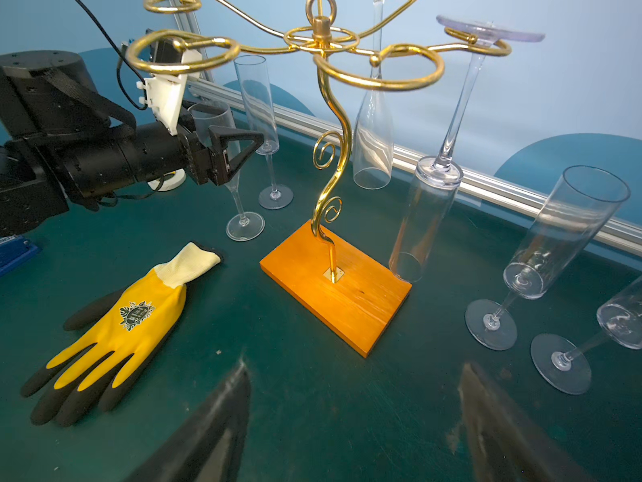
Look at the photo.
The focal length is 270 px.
Operator: Starting at the middle of the photo, does the path to the yellow glove head towards or away from the left border?
Robot: towards
Operator: Which direction in the picture, right or left, would the yellow glove travel if it were pushed directly away from the gripper?
Robot: left
